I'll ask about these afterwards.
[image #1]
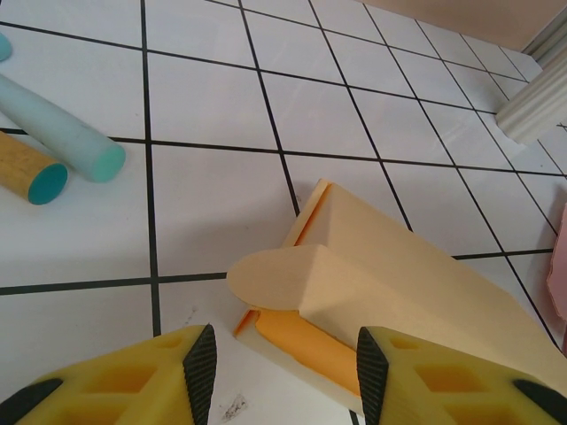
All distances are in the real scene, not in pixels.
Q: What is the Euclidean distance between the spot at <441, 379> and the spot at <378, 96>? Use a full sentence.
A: Measured point to point, the spot at <441, 379> and the spot at <378, 96> are 356 millimeters apart.
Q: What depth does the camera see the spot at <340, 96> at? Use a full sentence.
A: The depth at the spot at <340, 96> is 353 millimeters.
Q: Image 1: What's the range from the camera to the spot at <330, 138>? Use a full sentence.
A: Looking through the camera, the spot at <330, 138> is about 312 millimeters away.
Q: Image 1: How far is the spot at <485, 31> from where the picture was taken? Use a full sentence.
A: The spot at <485, 31> appears at a camera distance of 623 millimeters.
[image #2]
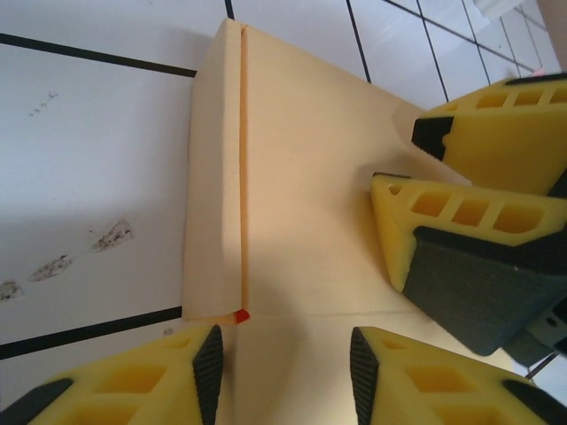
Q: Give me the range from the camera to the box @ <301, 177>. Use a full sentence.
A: Relative to the camera, the box @ <301, 177> sits at a depth of 122 millimeters.
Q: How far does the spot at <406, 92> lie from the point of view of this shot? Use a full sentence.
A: From the viewpoint of this photo, the spot at <406, 92> is 256 millimeters away.
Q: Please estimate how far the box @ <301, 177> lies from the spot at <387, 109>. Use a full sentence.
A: The direct distance between the box @ <301, 177> and the spot at <387, 109> works out to 70 millimeters.
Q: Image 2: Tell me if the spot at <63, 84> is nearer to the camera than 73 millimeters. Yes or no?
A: no
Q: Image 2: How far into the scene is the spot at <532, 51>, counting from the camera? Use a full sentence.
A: The spot at <532, 51> is at a depth of 471 millimeters.
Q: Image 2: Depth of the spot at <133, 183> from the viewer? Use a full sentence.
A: The estimated depth of the spot at <133, 183> from the camera is 128 millimeters.
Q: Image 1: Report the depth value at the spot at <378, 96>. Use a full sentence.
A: The estimated depth of the spot at <378, 96> from the camera is 379 millimeters.
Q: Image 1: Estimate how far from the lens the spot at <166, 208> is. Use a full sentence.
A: The camera is separated from the spot at <166, 208> by 217 millimeters.
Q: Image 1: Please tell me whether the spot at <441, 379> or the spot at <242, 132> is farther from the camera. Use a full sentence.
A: Of the spot at <441, 379> and the spot at <242, 132>, the one with the larger depth is the spot at <242, 132>.
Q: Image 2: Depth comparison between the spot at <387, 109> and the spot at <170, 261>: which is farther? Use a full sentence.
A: Given the spot at <387, 109> and the spot at <170, 261>, the farther one from the lens is the spot at <387, 109>.
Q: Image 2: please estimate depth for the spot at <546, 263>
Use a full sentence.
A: The spot at <546, 263> lies at roughly 80 millimeters from the camera.
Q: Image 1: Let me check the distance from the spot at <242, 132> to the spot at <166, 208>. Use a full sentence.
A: The distance of the spot at <242, 132> from the spot at <166, 208> is about 94 millimeters.
